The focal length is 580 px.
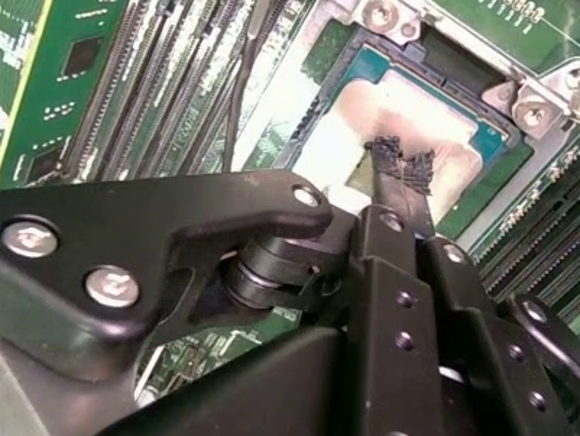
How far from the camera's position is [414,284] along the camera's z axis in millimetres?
98

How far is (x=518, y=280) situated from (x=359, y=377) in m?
0.120

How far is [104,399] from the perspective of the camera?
0.231ft

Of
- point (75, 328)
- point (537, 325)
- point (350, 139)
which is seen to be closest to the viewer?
point (75, 328)

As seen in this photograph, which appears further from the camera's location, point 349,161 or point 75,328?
point 349,161

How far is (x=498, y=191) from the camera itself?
15.9cm

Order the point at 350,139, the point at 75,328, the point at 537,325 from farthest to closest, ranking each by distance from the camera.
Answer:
1. the point at 350,139
2. the point at 537,325
3. the point at 75,328

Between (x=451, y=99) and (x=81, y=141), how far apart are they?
0.336 feet

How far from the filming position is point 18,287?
6.7 cm

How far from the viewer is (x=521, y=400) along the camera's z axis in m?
0.080

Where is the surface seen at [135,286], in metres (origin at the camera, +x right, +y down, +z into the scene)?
(-0.019, 0.009, 0.074)

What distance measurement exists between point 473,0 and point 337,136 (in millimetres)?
47

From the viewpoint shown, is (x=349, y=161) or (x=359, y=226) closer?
(x=359, y=226)

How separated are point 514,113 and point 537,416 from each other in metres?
0.088

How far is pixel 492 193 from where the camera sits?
16.0 centimetres

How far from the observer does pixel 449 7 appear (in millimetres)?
137

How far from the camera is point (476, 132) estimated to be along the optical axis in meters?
0.147

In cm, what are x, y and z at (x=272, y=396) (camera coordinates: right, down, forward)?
(-0.2, 2.2, 7.1)

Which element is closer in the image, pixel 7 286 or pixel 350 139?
pixel 7 286

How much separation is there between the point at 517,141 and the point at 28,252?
0.400ft

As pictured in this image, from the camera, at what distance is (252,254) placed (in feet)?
0.354

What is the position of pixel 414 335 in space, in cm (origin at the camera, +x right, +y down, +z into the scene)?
(1.8, 1.7, 8.4)

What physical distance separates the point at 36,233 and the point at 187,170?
0.097m
